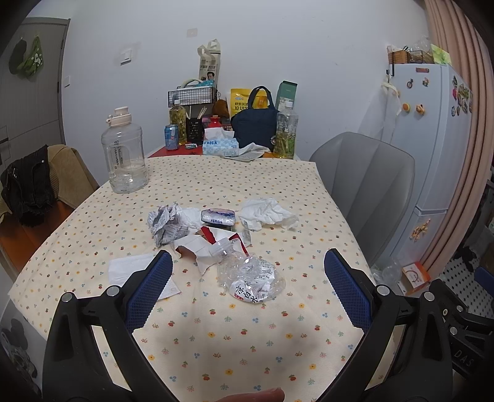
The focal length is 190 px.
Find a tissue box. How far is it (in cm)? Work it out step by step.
Location: (225, 147)
Edge pixels: (202, 147), (238, 147)
Size in the image = 238 - 202 = 36 px
True size ≈ 13.4 cm
Distance = focal length * true size / size in the image = 190 * 13.4 / 36 = 70.7 cm
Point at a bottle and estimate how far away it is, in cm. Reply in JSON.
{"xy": [122, 138], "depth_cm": 38.6}
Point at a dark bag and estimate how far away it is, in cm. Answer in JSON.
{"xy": [253, 124], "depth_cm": 76.7}
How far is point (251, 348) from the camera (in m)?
0.161
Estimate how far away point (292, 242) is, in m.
0.323
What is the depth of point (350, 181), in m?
0.694
